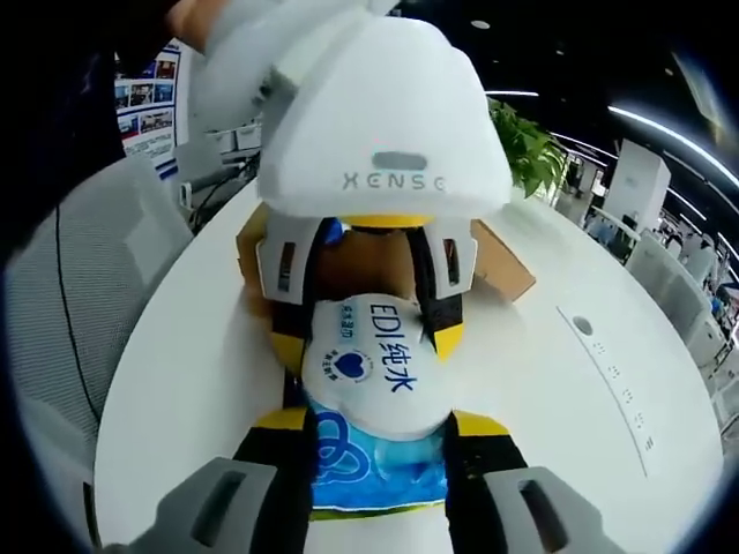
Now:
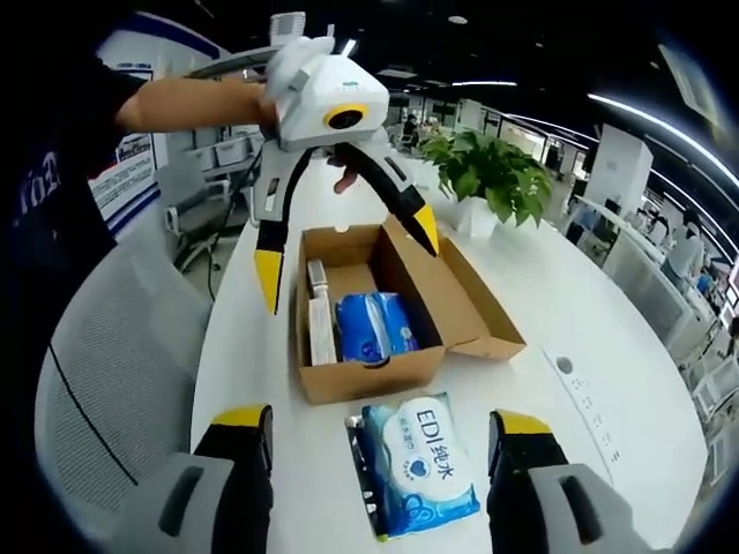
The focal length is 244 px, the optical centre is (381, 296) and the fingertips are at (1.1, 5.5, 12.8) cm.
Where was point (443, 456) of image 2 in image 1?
[400, 358]
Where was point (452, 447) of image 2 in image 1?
[416, 348]
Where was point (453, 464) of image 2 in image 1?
[415, 373]
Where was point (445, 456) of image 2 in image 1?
[402, 358]
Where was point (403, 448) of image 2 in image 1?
[335, 334]
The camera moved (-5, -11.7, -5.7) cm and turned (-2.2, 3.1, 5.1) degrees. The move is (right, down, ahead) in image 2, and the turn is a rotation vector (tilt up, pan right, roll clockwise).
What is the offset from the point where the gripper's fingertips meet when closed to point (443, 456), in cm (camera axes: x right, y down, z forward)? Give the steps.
In image 1: (400, 358)
Lens distortion: too large to triangulate
Estimated depth ≈ 18.1 cm
Right of the camera ≈ 5.7 cm
Down from the camera ≈ 14.5 cm
From the fingertips = (right, down, depth) - fingertips = (5.7, 14.5, 18.1) - (1.1, 5.5, 12.8) = (4.6, 9.0, 5.3) cm
Would the fingertips close on that exact spot? no
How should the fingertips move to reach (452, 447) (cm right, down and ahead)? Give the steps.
In image 1: (416, 348)
Lens distortion: too large to triangulate
Estimated depth ≈ 18.9 cm
Right of the camera ≈ 6.6 cm
Down from the camera ≈ 14.1 cm
From the fingertips = (right, down, depth) - fingertips = (6.6, 14.1, 18.9) - (1.1, 5.5, 12.8) = (5.5, 8.6, 6.1) cm
Would the fingertips close on that exact spot? no
